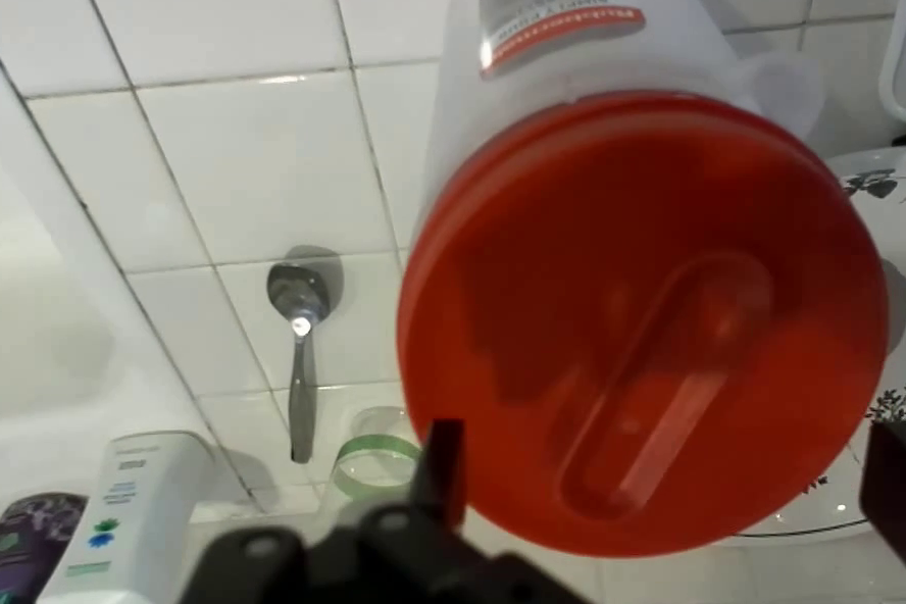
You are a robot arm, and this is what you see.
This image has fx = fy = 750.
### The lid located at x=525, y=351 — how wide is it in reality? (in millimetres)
112 mm

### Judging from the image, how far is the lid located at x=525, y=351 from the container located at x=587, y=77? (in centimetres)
6.6 cm

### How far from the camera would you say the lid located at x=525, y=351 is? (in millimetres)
170 mm

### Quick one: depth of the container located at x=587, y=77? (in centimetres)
17.5 cm

